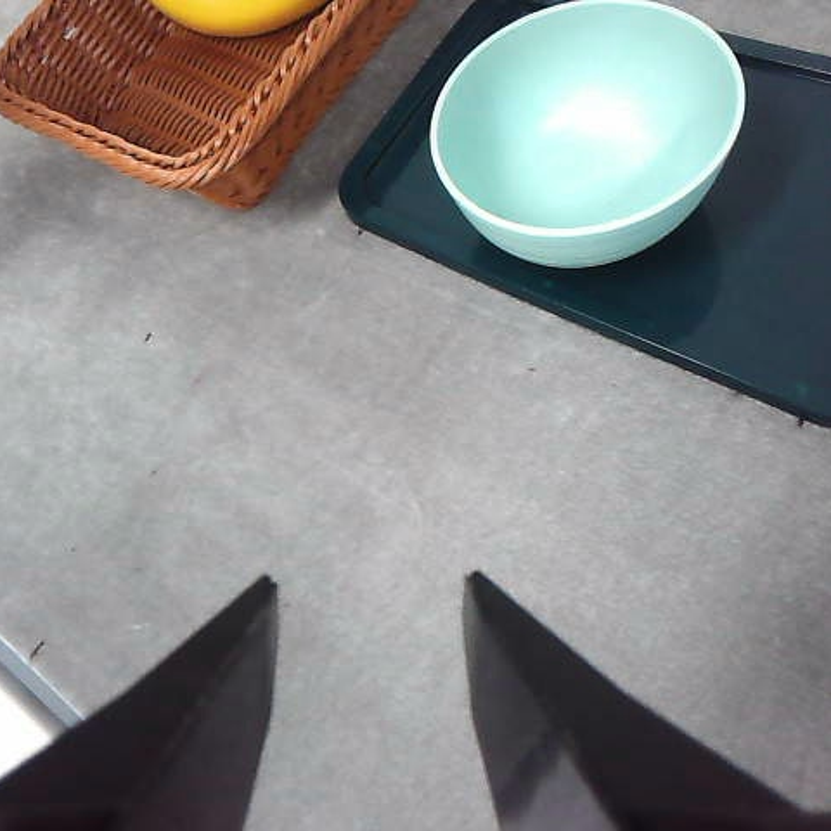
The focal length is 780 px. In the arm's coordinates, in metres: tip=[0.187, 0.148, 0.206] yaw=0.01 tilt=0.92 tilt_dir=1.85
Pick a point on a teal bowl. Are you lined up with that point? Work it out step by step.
Teal bowl: at (586, 128)
Spot straight below the gripper: (537, 739)
Error right in the image ≈ 0.052 m
Error up in the image ≈ 0.261 m
Image right, in the arm's axes = (cos(yaw), sin(yaw)) = (cos(0.01), sin(0.01)) = (1.000, 0.010)
Image up, in the arm's axes = (-sin(yaw), cos(yaw)) = (-0.010, 1.000)
Move = error right × image right + error up × image up = 0.052 × (1.000, 0.010) + 0.261 × (-0.010, 1.000) = (0.049, 0.262) m
New position = tip + move = (0.187, 0.148) + (0.049, 0.262) = (0.236, 0.410) m
Distance to move = √(0.049² + 0.262²) = 0.267 m
Lined up (within 0.02 m)? 0.267 ≥ 0.02, so no
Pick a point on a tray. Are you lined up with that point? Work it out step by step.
Tray: at (774, 295)
Spot straight below the gripper: (537, 739)
Error right in the image ≈ 0.112 m
Error up in the image ≈ 0.162 m
Image right, in the arm's axes = (cos(yaw), sin(yaw)) = (cos(0.01), sin(0.01)) = (1.000, 0.010)
Image up, in the arm's axes = (-sin(yaw), cos(yaw)) = (-0.010, 1.000)
Move = error right × image right + error up × image up = 0.112 × (1.000, 0.010) + 0.162 × (-0.010, 1.000) = (0.110, 0.163) m
New position = tip + move = (0.187, 0.148) + (0.110, 0.163) = (0.297, 0.311) m
Distance to move = √(0.110² + 0.163²) = 0.197 m
Lined up (within 0.02 m)? 0.197 ≥ 0.02, so no
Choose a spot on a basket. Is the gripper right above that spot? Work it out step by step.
Basket: at (186, 111)
Spot straight below the gripper: (537, 739)
Error right in the image ≈ -0.167 m
Error up in the image ≈ 0.343 m
Image right, in the arm's axes = (cos(yaw), sin(yaw)) = (cos(0.01), sin(0.01)) = (1.000, 0.010)
Image up, in the arm's axes = (-sin(yaw), cos(yaw)) = (-0.010, 1.000)
Move = error right × image right + error up × image up = -0.167 × (1.000, 0.010) + 0.343 × (-0.010, 1.000) = (-0.170, 0.341) m
New position = tip + move = (0.187, 0.148) + (-0.170, 0.341) = (0.017, 0.489) m
Distance to move = √((-0.170)² + 0.341²) = 0.381 m
Lined up (within 0.02 m)? 0.381 ≥ 0.02, so no
